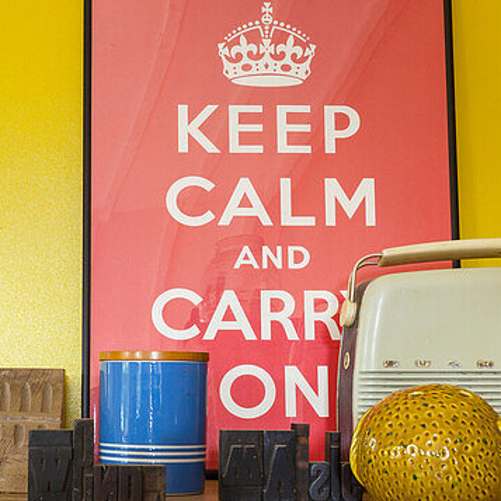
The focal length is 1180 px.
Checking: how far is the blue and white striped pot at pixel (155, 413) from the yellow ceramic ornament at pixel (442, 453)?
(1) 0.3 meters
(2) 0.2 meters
1
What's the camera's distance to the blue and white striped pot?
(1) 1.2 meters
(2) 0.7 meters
1
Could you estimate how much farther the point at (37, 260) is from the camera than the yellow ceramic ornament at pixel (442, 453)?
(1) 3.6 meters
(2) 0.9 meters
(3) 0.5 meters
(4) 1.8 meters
3
